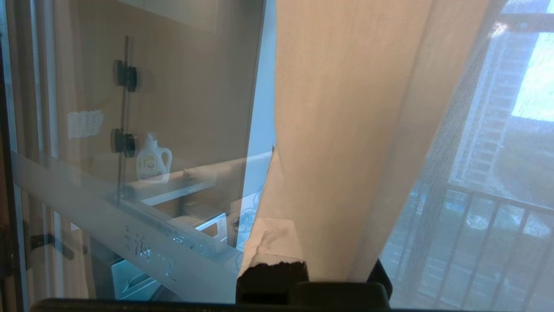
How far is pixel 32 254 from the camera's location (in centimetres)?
59.4

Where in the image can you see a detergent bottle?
[153, 160]

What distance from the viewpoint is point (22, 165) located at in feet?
1.81

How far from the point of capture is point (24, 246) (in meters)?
0.58

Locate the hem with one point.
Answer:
(278, 242)

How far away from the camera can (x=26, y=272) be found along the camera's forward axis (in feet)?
1.95

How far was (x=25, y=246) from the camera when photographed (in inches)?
22.84
